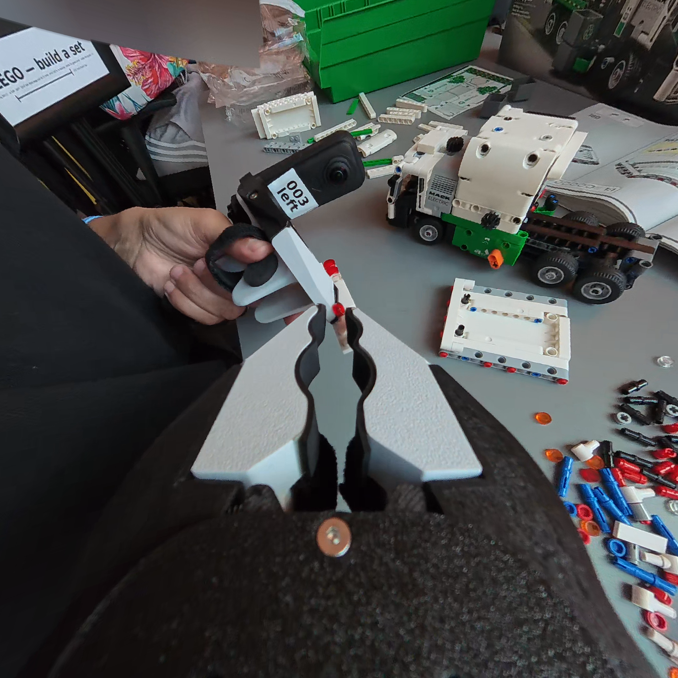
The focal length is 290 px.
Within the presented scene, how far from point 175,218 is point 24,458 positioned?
165 millimetres

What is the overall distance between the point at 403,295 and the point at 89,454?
23.9cm

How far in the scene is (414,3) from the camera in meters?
0.410

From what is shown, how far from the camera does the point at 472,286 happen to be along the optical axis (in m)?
0.243

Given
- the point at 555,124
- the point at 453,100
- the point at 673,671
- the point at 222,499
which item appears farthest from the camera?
the point at 453,100

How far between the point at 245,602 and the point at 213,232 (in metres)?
0.208

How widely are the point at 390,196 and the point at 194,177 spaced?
39.32 inches

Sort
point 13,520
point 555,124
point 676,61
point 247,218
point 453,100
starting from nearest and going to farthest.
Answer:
1. point 13,520
2. point 555,124
3. point 247,218
4. point 676,61
5. point 453,100

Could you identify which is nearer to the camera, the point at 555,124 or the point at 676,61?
the point at 555,124

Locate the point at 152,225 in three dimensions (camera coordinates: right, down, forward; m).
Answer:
(-0.140, -0.086, 0.215)

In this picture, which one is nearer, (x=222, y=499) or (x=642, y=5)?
(x=222, y=499)

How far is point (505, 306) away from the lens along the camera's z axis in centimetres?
23.5

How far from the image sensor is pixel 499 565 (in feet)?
0.151

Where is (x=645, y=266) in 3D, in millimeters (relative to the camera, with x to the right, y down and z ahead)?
(224, -53, 208)

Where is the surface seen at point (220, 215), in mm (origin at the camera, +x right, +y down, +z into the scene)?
(-85, -89, 206)

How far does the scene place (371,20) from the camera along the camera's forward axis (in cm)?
41.0

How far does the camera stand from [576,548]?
0.051 metres

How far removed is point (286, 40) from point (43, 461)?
0.643 m

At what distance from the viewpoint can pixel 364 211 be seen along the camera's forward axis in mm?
335

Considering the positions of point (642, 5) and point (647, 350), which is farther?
point (642, 5)

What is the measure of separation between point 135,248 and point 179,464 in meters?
0.225

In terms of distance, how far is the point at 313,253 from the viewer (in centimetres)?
31.2

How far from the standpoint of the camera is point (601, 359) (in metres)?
0.209
